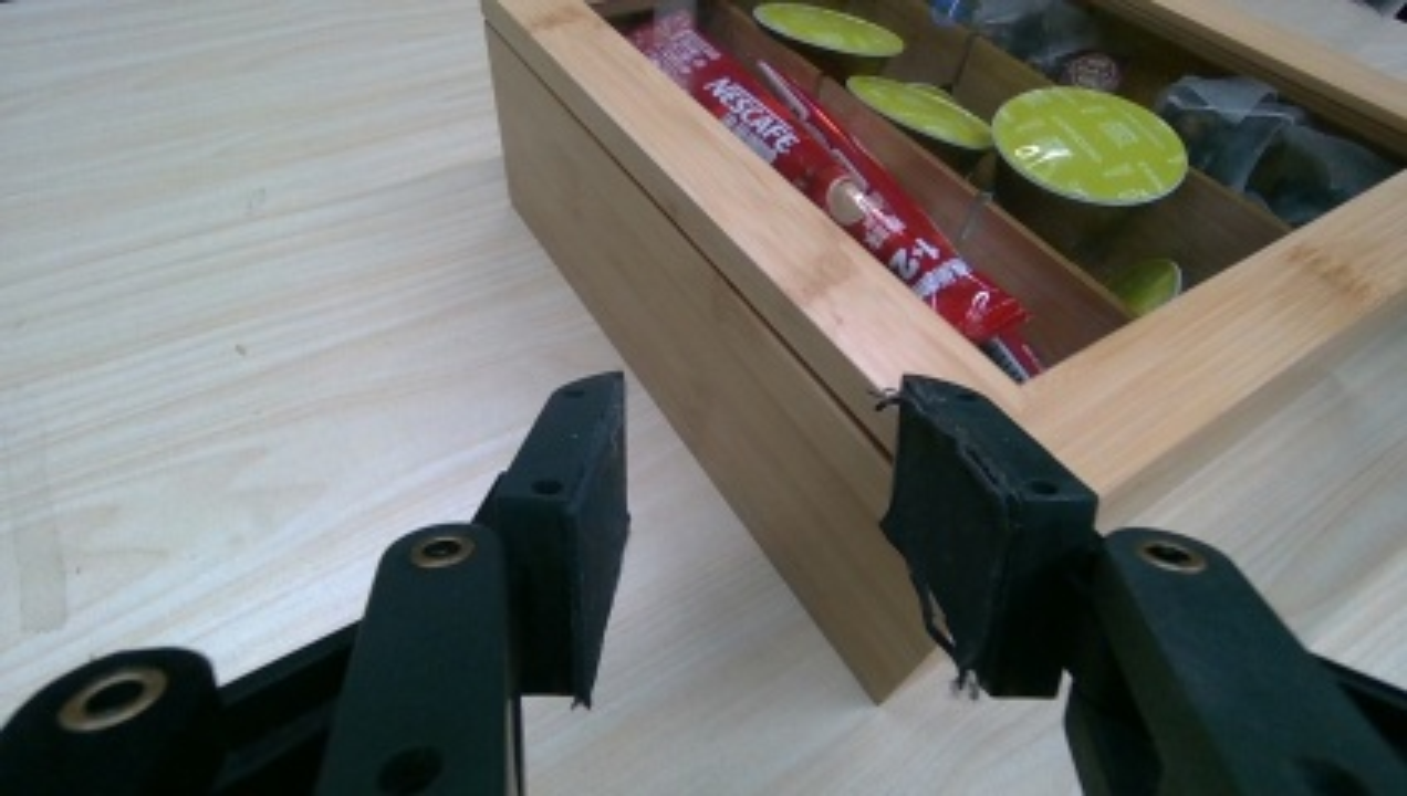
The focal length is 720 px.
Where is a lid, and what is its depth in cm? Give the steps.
Location: (1086, 144)
Endpoints: (992, 124), (1186, 167)
Apparent span = sqrt((1186 - 992)^2 + (167 - 124)^2) = 199 px
Physical span: about 5.4 cm
Distance from the camera = focal length * physical span / apparent span = 720 * 5.4 / 199 = 19.5 cm
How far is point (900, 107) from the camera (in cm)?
21.7
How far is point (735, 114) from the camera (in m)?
0.200
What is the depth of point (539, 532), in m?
0.074
